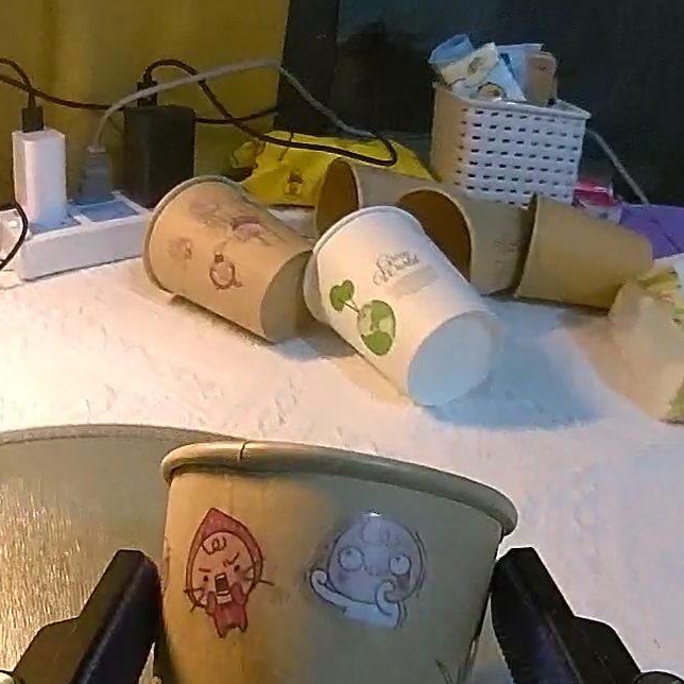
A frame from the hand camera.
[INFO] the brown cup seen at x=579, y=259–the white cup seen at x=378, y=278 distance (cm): 15
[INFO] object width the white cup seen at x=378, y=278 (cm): 6
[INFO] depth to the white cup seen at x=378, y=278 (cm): 29
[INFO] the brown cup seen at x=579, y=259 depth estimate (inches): 14
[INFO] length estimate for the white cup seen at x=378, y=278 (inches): 4
